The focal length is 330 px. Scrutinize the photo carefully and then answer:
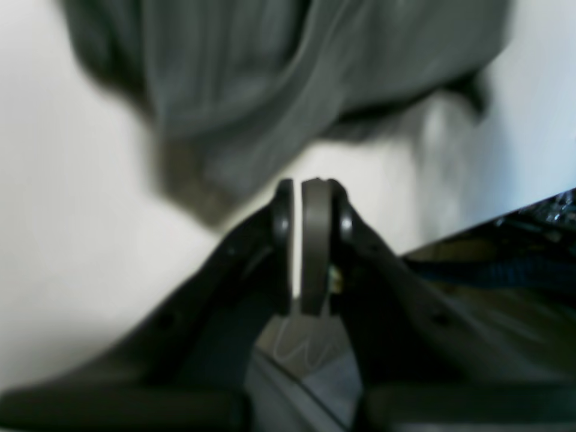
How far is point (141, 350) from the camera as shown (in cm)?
5.8

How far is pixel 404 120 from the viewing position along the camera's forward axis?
24.0 centimetres

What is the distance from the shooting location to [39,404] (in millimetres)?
41

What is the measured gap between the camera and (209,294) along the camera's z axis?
2.83 inches

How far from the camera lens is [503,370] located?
2.01 inches

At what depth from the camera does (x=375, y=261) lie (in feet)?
0.260

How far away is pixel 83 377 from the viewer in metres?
0.052

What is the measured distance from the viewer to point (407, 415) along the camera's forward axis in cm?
4.0
